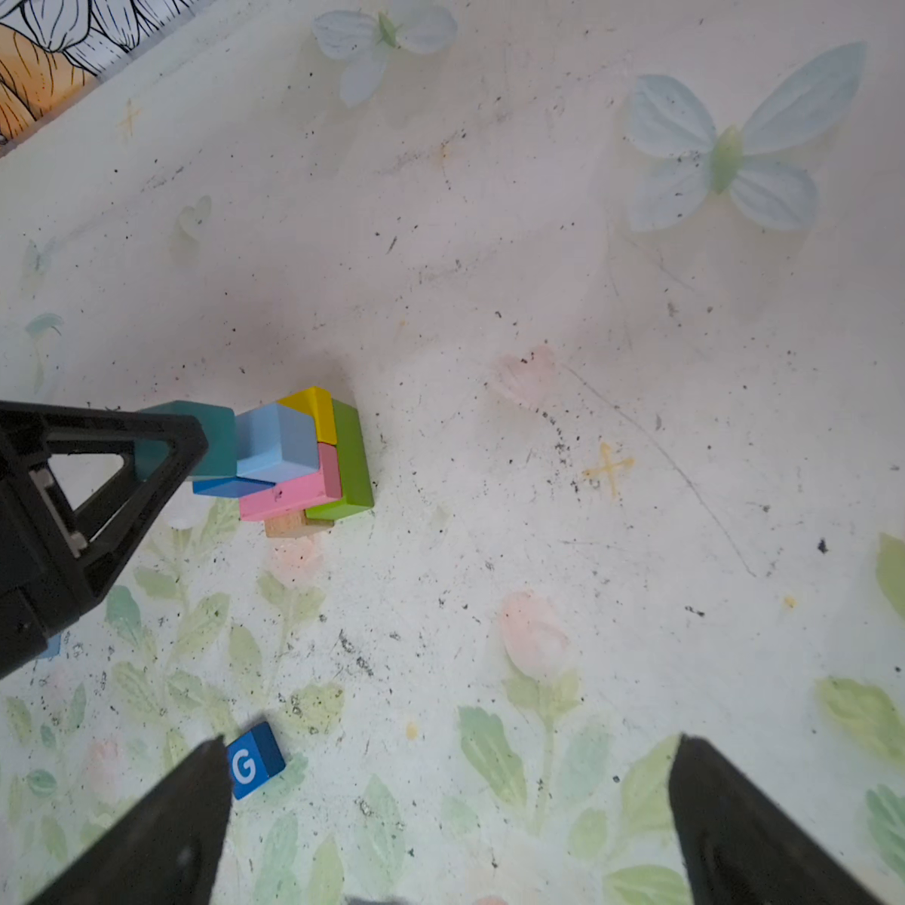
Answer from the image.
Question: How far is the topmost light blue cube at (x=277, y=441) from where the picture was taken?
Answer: about 24.5 cm

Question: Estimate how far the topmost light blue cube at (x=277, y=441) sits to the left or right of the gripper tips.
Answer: left: 8.2 cm

